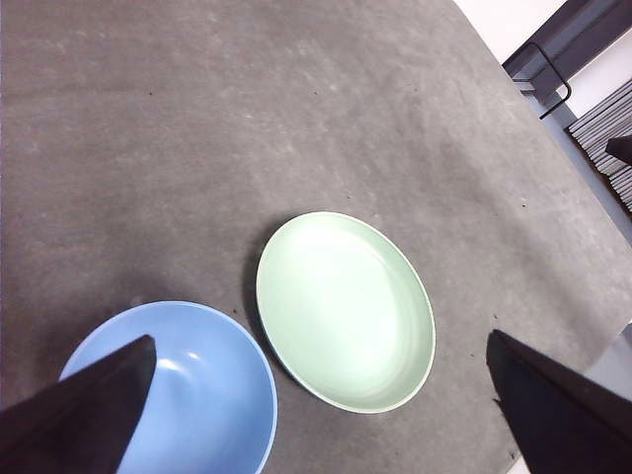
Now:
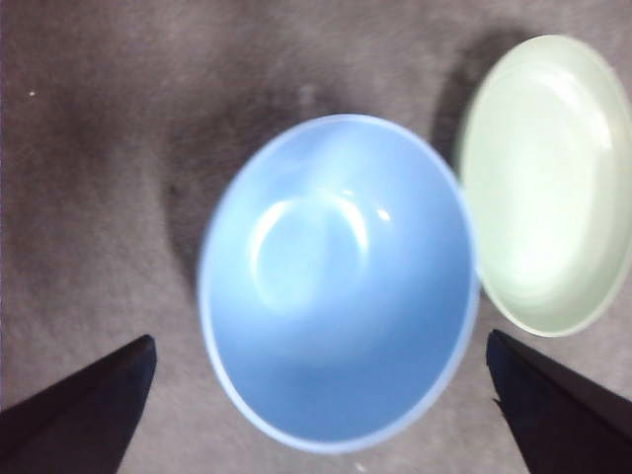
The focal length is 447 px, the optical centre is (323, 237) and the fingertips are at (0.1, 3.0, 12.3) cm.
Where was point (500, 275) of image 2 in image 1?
[335, 380]
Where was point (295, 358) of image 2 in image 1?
out of view
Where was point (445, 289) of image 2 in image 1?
[257, 407]
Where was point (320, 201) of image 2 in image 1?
[156, 366]
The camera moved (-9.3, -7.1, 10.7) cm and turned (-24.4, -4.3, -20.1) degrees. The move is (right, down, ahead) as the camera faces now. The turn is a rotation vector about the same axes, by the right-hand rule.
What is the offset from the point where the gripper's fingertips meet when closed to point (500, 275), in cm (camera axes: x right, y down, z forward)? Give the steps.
Same point in image 1: (335, 380)
Lens distortion: small
Corrected for the turn = (335, 380) rotated by (24.4, 4.3, 20.1) degrees = (352, 190)
Parallax in x = 352 - 500 = -148 px
Pixels from centre = 352 - 323 = 29 px
Depth = (focal length * move right - pixels from centre * move ahead) / parallax = (447 * (-9.3) - 29 * 10.7) / (-148) = (-4157.1 - 310.3) / (-148) = -4467.4 / (-148) = 30.2 cm
Right of the camera = (x - centre x) * depth / focal length = (500 - 323) * 30.2 / 447 = 12.0 cm
Down from the camera = (y - centre y) * depth / focal length = (275 - 237) * 30.2 / 447 = 2.6 cm
From the fingertips = (right, down, depth) - fingertips = (12.0, 2.6, 30.2) - (0.1, 3.0, 12.3) = (11.9, -0.4, 17.9) cm
Would the fingertips close on that exact spot? no
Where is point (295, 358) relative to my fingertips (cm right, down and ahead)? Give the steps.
Same point in image 1: out of view, so can't triangulate
Estimated depth: about 21.7 cm
Right of the camera = (x - centre x) * depth / focal length = (295 - 323) * 21.7 / 447 = -1.4 cm
Down from the camera = (y - centre y) * depth / focal length = (358 - 237) * 21.7 / 447 = 5.9 cm
From the fingertips = (right, down, depth) - fingertips = (-1.4, 5.9, 21.7) - (0.1, 3.0, 12.3) = (-1.5, 2.9, 9.4) cm
Would the fingertips close on that exact spot? no
